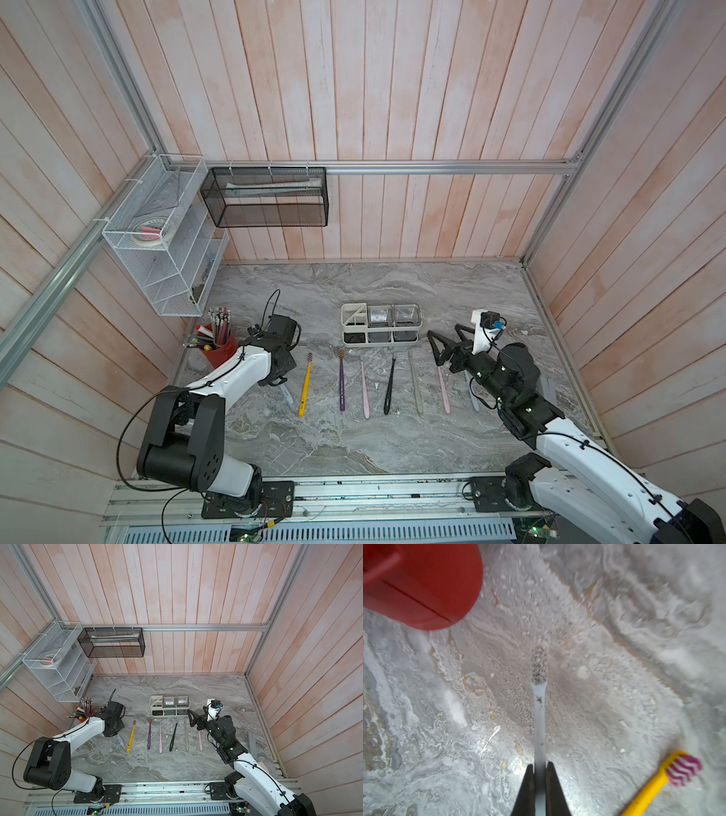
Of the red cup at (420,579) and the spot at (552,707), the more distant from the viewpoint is the spot at (552,707).
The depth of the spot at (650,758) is 0.129 m.
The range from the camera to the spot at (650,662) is 0.128 m.
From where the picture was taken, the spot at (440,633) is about 0.126 m away.
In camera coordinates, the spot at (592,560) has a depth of 0.126 m.
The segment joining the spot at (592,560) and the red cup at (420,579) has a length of 0.120 m.
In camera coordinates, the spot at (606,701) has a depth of 0.128 m.
